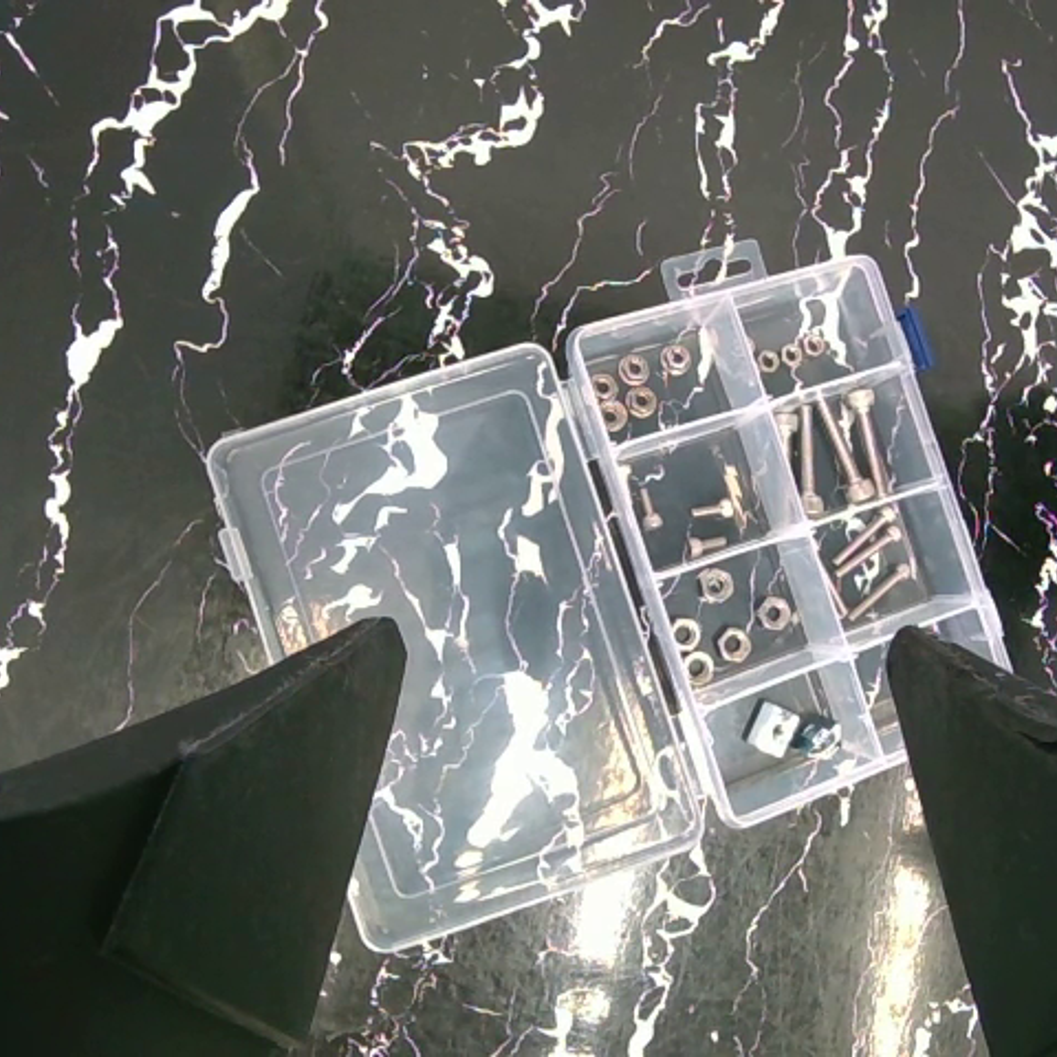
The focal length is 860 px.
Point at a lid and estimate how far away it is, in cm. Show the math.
Location: (426, 500)
Edges: (366, 394), (537, 898)
Apparent size = √((537 - 366)² + (898 - 394)²) = 532 px
True size ≈ 21.1 cm
Depth = focal length · true size / apparent size = 860 · 21.1 / 532 = 34.1 cm
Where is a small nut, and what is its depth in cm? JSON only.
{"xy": [734, 648], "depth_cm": 36.2}
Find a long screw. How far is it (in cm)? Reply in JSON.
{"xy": [857, 489], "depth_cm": 37.1}
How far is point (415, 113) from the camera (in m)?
0.354
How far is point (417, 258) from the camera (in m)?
0.350
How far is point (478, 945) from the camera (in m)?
0.335
